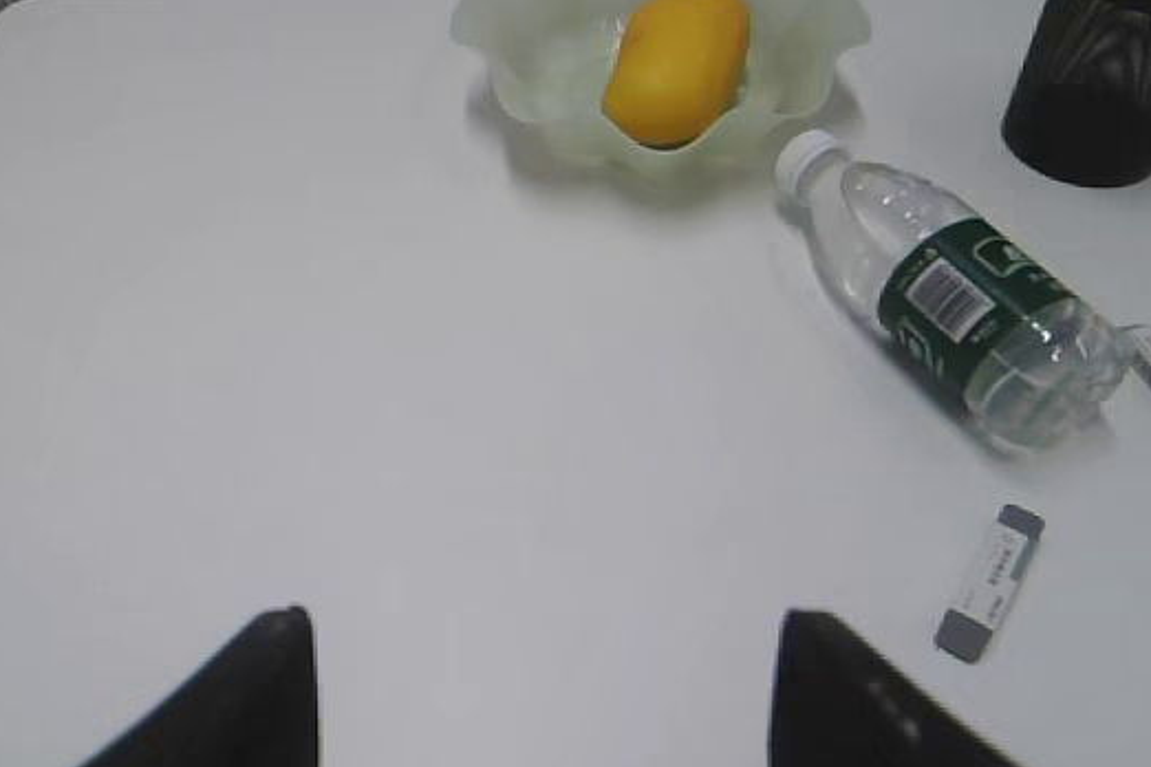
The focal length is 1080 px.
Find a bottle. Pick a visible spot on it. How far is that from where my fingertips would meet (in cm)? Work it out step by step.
Where the fingertips would meet: at (540, 717), depth ≈ 12.0 cm
Bottle: at (924, 272), depth ≈ 43.5 cm
Forward = object depth − fingertip depth = 43.5 − 12.0 = 31.5 cm
Right of the fingertips ≈ 16.0 cm
Down from the fingertips ≈ -8.5 cm
Total distance = √(forward² + right² + down²) = √(31.5² + 16.0² + (-8.5)²) = 36.3 cm
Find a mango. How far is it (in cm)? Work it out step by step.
Location: (684, 45)
Edge pixels: (620, 43), (740, 81)
Size in pixels = √((740 − 620)² + (81 − 43)²) = 126 px
Real size ≈ 6.5 cm
Distance = focal length × real size / size in pixels = 1080 × 6.5 / 126 = 55.7 cm
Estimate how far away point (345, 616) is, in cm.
39.5
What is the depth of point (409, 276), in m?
0.511
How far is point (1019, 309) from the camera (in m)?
0.410
